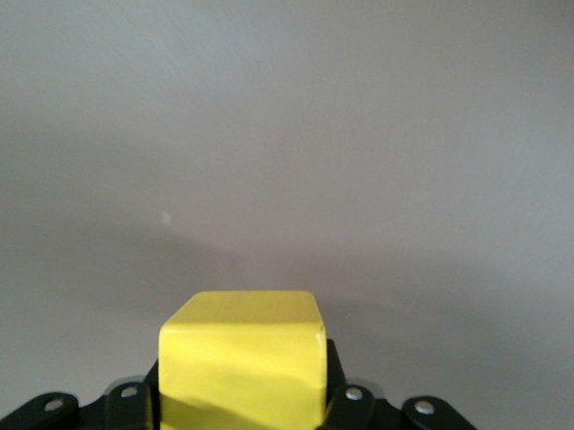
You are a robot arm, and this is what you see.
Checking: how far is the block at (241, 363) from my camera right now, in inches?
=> 4.4
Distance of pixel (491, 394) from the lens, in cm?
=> 23.8
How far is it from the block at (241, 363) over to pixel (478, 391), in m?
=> 0.194
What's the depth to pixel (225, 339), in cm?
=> 11.2
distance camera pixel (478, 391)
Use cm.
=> 23.8
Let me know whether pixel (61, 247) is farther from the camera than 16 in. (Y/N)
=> N
